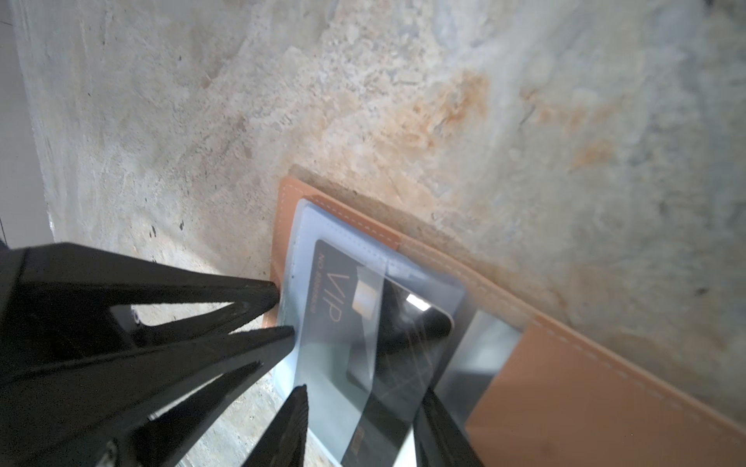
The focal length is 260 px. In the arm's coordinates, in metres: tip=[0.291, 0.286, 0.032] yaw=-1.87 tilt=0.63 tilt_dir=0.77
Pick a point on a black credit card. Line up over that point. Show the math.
Black credit card: pixel (335, 318)
Where the gripper would land: (381, 376)
Error right in the image ≈ -0.024 m
Error up in the image ≈ 0.017 m
Image right, in the arm's axes = (cos(yaw), sin(yaw)) = (cos(-1.87), sin(-1.87)) = (-0.295, -0.956)
Image up, in the arm's axes = (-sin(yaw), cos(yaw)) = (0.956, -0.295)
Move = error right × image right + error up × image up = -0.024 × (-0.295, -0.956) + 0.017 × (0.956, -0.295) = (0.023, 0.018) m
Target = tip + move = (0.291, 0.286) + (0.023, 0.018) = (0.314, 0.304) m
Distance to move = √(0.023² + 0.018²) = 0.029 m
Lined up before moving (within 0.02 m)? 0.029 ≥ 0.02, so no
